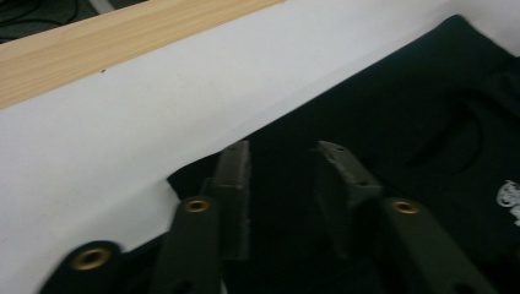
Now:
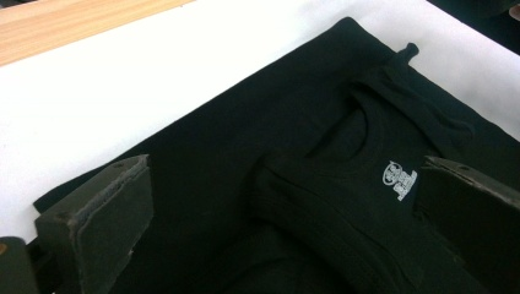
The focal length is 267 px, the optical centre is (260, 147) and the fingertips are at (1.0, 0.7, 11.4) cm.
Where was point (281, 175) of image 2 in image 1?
[386, 181]
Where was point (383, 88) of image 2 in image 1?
[504, 98]
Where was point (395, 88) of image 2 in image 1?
[517, 98]
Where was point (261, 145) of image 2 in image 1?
[364, 147]
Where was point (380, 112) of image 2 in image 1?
[498, 124]
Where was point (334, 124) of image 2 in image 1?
[439, 132]
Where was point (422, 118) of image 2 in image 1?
out of view
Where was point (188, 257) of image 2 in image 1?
[293, 247]
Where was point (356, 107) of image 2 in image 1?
[469, 117]
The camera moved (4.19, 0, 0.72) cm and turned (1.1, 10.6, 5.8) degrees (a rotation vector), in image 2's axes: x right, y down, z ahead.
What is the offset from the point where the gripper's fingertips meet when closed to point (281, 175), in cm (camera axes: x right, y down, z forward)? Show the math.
Same point in image 1: (386, 181)
Lens distortion: small
Corrected for the turn = (386, 181) rotated by (-1.1, -10.6, -5.8) degrees = (333, 174)
Shift in x = 333 - 281 = 52 px
Pixels from centre = 333 - 260 = 73 px
Depth = (focal length * move right - pixels from centre * move ahead) / shift = (267 * 4.19 - 73 * 0.72) / 52 = (1118.73 - 52.56) / 52 = 1066.17 / 52 = 20.5 cm
Right of the camera = (x - centre x) * depth / focal length = (281 - 260) * 20.5 / 267 = 1.6 cm
Down from the camera = (y - centre y) * depth / focal length = (175 - 147) * 20.5 / 267 = 2.1 cm
From the fingertips = (right, down, depth) - fingertips = (1.6, 2.1, 20.5) - (1.0, 0.7, 11.4) = (0.6, 1.4, 9.1) cm
Is that point where the fingertips would close? no
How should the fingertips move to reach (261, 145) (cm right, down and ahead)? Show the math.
Same point in image 1: (364, 147)
Lens distortion: small
Corrected for the turn = (364, 147) rotated by (-1.1, -10.6, -5.8) degrees = (310, 144)
Shift in x = 310 - 261 = 49 px
Pixels from centre = 310 - 260 = 50 px
Depth = (focal length * move right - pixels from centre * move ahead) / shift = (267 * 4.19 - 50 * 0.72) / 49 = (1118.73 - 36) / 49 = 1082.73 / 49 = 22.1 cm
Right of the camera = (x - centre x) * depth / focal length = (261 - 260) * 22.1 / 267 = 0.1 cm
Down from the camera = (y - centre y) * depth / focal length = (145 - 147) * 22.1 / 267 = -0.2 cm
From the fingertips = (right, down, depth) - fingertips = (0.1, -0.2, 22.1) - (1.0, 0.7, 11.4) = (-0.9, -0.9, 10.7) cm
Is that point where the fingertips would close? no
